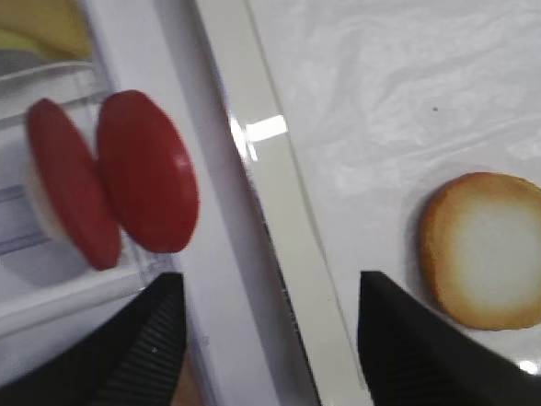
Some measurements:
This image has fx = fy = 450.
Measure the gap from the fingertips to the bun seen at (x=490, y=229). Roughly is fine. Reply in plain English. Distance from the claw tips to the bun seen at (x=490, y=229) is estimated at 0.20 meters.
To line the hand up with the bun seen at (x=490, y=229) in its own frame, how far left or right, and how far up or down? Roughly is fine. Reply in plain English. In the end effector's frame, pointing the fingers straight at the bun seen at (x=490, y=229) calls for a shift of 0.13 meters right and 0.05 meters down.
